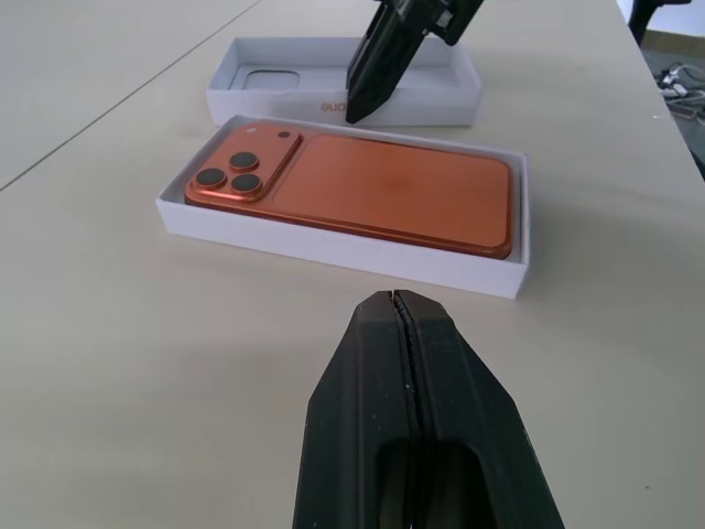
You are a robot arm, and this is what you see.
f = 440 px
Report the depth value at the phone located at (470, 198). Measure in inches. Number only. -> 8.1
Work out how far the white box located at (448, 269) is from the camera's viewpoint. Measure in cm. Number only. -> 19.0
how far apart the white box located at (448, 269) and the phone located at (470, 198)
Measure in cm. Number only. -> 4.0
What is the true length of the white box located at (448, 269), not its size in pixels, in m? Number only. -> 0.174
